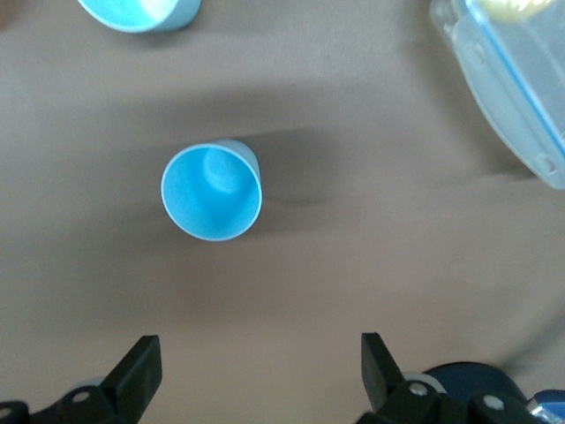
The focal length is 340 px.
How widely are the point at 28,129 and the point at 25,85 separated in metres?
0.041

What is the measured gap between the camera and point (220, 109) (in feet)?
1.039

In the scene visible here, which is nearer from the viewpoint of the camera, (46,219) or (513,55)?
(513,55)

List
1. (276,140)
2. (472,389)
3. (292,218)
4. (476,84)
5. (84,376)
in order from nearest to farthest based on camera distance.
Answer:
1. (476,84)
2. (276,140)
3. (292,218)
4. (472,389)
5. (84,376)

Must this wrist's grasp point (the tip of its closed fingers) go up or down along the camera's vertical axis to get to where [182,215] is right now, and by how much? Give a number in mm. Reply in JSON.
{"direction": "up", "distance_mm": 58}

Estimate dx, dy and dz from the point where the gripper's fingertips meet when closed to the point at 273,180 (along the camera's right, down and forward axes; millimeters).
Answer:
(-1, -92, 178)

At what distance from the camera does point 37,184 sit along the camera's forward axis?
35.0 cm

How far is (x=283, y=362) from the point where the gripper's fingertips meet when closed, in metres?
0.297

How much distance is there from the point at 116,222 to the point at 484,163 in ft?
1.240

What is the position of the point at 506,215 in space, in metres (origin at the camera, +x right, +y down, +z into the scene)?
(0.226, 0.003, 0.346)

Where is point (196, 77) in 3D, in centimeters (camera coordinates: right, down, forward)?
(-8.0, -12.3, 30.6)

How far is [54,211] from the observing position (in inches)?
14.22

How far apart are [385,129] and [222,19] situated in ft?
0.565

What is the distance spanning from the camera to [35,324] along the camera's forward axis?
420mm

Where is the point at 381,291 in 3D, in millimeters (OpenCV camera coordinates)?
(109, 88, 385)

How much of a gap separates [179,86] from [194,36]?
0.044 m

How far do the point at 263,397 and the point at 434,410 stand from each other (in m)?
0.414

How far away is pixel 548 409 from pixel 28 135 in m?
0.585

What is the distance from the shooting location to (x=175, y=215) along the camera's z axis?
276 mm

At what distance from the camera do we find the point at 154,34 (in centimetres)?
29.4

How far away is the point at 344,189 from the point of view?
342 mm

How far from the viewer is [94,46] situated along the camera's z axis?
0.299 m

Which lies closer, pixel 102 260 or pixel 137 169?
pixel 137 169

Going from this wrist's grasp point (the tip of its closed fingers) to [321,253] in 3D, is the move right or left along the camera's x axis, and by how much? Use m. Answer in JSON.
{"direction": "right", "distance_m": 0.051}

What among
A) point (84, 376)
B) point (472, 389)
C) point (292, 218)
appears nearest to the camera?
point (292, 218)

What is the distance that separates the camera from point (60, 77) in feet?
1.015

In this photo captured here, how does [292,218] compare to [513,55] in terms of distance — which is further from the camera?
[292,218]
